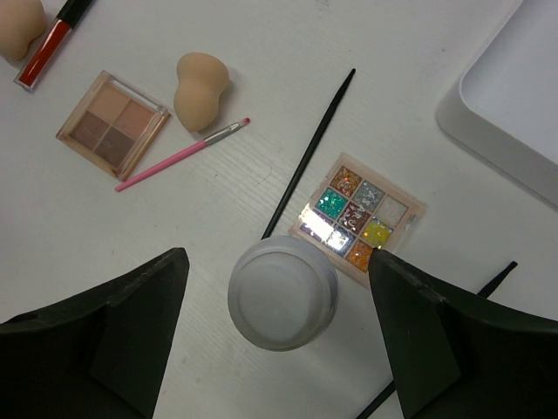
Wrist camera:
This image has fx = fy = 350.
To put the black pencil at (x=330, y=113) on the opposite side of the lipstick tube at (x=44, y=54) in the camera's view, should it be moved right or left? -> left
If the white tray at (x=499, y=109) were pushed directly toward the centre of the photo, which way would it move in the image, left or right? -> left
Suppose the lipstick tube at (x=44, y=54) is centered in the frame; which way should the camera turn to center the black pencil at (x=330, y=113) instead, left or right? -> right
